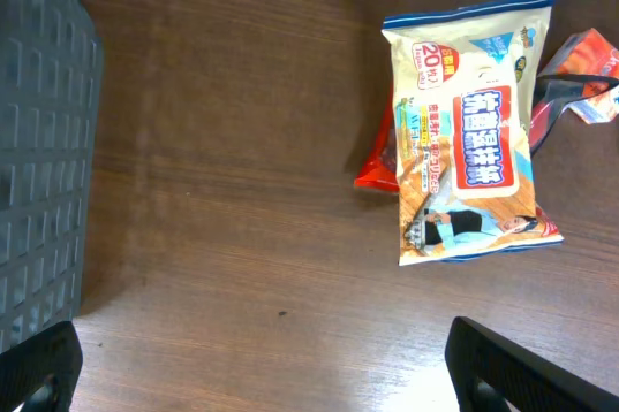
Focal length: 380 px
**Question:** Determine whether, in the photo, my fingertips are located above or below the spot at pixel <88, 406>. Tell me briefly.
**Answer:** In the photo, the fingertips are above the spot at pixel <88, 406>.

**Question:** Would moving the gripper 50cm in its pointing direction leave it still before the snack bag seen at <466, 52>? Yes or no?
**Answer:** no

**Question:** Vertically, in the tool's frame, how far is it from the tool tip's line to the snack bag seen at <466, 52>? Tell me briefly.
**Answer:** Go 5.3cm up.

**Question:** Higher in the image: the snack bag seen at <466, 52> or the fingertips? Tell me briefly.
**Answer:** The snack bag seen at <466, 52> is higher in the image.

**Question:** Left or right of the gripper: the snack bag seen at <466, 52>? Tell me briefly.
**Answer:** It's right for the snack bag seen at <466, 52>.

